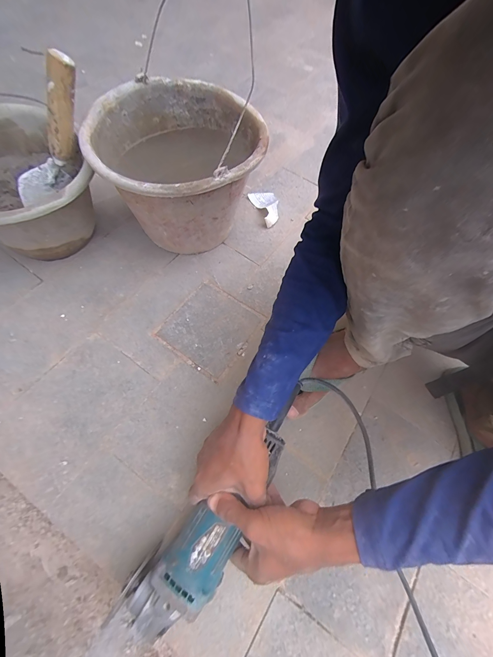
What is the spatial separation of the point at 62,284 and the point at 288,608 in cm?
61.4

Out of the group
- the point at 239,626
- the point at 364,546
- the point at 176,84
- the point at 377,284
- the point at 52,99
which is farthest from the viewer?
the point at 176,84

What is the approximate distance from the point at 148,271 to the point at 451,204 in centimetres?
52.0

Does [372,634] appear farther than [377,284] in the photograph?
Yes

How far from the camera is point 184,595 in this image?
0.906ft

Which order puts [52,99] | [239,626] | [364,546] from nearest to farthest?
[364,546] → [239,626] → [52,99]

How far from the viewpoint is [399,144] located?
113mm

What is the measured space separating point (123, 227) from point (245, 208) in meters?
0.279

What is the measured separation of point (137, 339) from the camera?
1.560 ft

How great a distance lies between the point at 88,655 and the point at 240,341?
43.8 centimetres

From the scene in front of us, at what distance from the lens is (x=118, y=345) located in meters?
0.466

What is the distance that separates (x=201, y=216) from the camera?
1.521ft

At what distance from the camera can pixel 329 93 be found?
882 mm

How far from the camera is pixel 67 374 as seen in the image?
1.442 feet

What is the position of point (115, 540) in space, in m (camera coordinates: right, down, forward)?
(-0.169, 0.273, 0.349)

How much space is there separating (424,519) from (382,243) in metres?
0.231

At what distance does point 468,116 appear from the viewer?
0.298 feet

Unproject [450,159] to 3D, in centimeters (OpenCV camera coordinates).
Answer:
(7.4, -6.1, 9.8)

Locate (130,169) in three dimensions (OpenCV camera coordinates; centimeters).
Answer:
(-21.9, -29.9, 51.2)

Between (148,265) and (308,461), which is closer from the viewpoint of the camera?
(308,461)

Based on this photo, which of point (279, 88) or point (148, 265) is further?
point (279, 88)

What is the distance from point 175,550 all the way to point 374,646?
0.278m

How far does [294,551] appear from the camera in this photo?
242 mm
